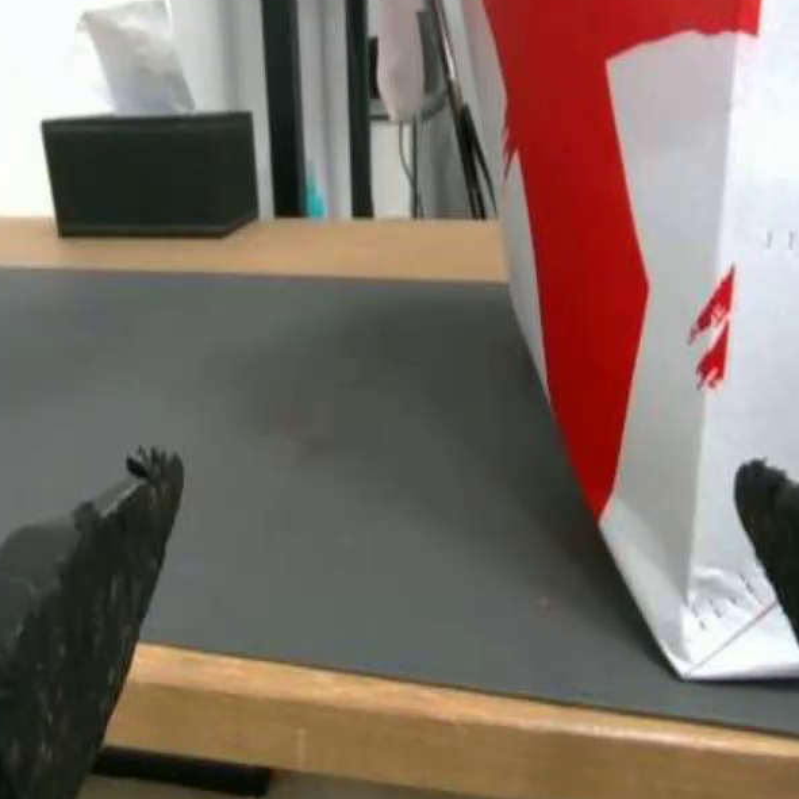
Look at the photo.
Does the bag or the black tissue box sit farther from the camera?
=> Ranking the bag and the black tissue box by depth, the farther comes out as the black tissue box.
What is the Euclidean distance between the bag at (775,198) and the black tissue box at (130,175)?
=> The 3D distance between the bag at (775,198) and the black tissue box at (130,175) comes to 70.3 centimetres.
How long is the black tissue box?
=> Measured along its longest side, the black tissue box is about 22.5 centimetres.
